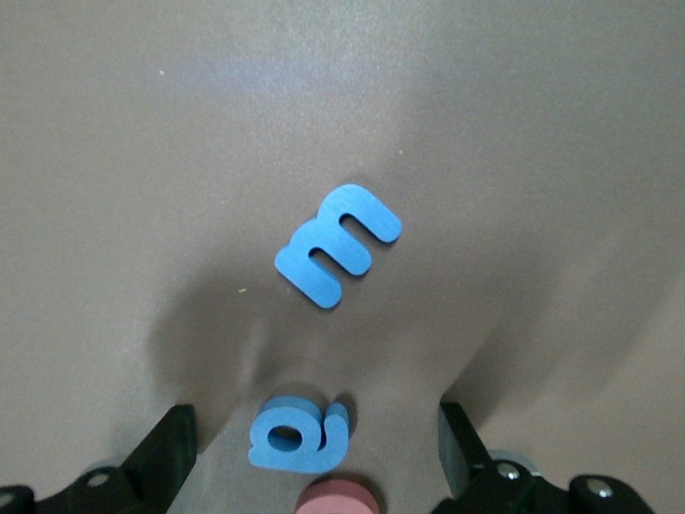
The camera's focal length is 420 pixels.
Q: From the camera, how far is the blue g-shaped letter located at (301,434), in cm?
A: 14.6 centimetres
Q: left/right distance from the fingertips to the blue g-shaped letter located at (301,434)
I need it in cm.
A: Left 0.5 centimetres
